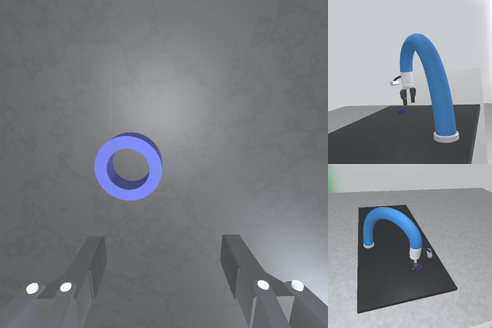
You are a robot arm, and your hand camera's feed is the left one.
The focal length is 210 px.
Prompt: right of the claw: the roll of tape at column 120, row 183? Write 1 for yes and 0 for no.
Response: 0

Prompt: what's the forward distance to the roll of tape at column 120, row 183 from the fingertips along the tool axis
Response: 4.2 cm.

